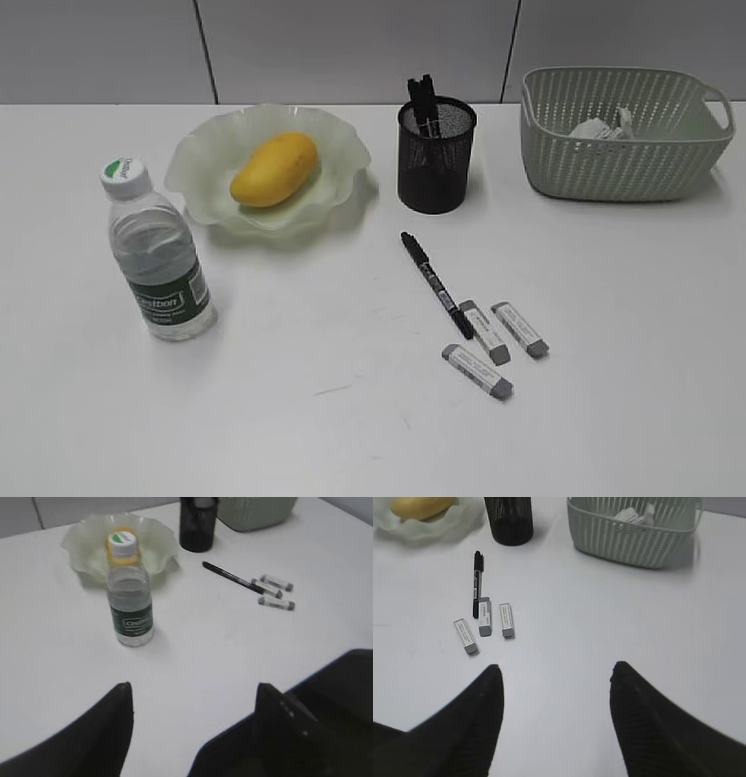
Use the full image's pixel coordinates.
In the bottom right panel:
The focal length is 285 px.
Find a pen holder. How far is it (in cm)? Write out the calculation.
Pixel: (510, 521)
Edges: (489, 522), (532, 519)
Apparent size = √((532 - 489)² + (522 - 519)²) = 43 px
Actual size ≈ 7.1 cm
Depth = focal length · actual size / apparent size = 285 · 7.1 / 43 = 47.1 cm
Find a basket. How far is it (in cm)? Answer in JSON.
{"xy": [631, 538], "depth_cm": 43.2}
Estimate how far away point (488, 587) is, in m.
0.447
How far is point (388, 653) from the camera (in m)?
0.380
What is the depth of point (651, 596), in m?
0.448
